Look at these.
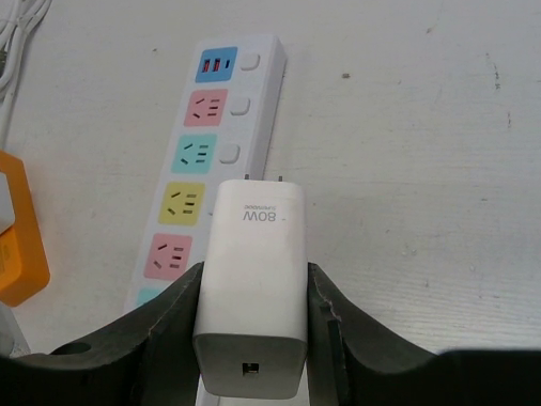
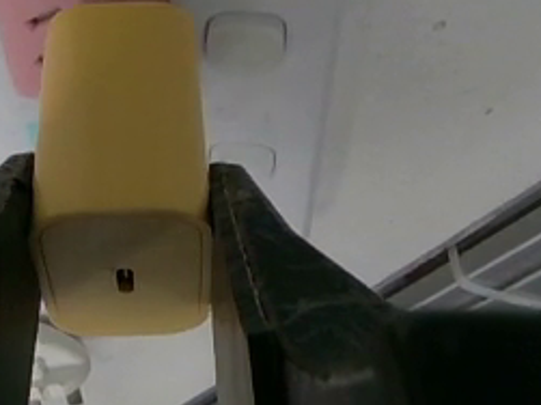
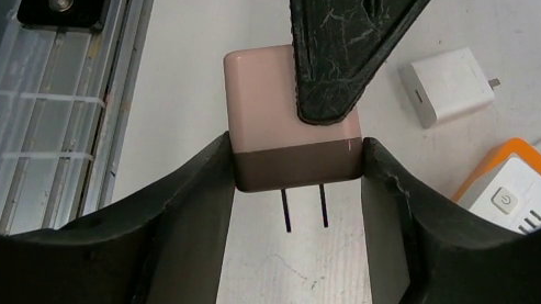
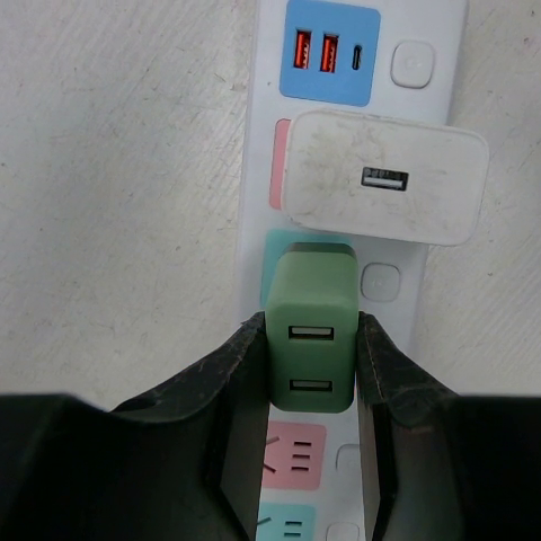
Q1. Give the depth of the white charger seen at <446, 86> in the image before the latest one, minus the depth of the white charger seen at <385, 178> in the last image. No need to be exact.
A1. 230 millimetres.

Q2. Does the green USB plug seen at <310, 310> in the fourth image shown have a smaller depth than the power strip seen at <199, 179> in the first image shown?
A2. Yes.

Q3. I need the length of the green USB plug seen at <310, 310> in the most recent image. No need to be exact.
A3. 56 millimetres.

